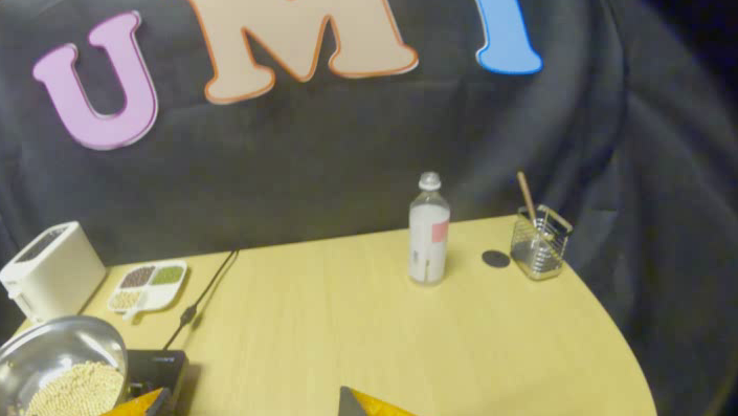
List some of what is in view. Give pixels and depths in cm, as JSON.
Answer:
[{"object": "wooden table", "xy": [319, 345], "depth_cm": 42.4}]

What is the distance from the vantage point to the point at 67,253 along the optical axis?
43.1 cm

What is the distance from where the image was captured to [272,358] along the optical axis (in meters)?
0.40

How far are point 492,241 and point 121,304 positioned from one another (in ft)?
2.40

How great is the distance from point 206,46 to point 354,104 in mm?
275

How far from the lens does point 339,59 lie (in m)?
0.52

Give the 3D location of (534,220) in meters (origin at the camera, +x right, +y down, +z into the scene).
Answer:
(0.305, 0.012, 0.562)

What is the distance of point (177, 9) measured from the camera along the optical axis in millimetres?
419

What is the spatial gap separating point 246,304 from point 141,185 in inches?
13.28

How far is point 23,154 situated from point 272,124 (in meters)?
0.52

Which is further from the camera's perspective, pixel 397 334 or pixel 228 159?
pixel 228 159

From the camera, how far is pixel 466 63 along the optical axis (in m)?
0.56

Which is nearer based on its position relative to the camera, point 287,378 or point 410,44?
point 287,378

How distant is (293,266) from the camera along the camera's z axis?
605 mm

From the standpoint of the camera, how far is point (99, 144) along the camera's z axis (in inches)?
18.67

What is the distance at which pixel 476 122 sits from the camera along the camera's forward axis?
0.62 meters

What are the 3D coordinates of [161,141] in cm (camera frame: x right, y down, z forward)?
(-36.2, -15.2, 51.9)
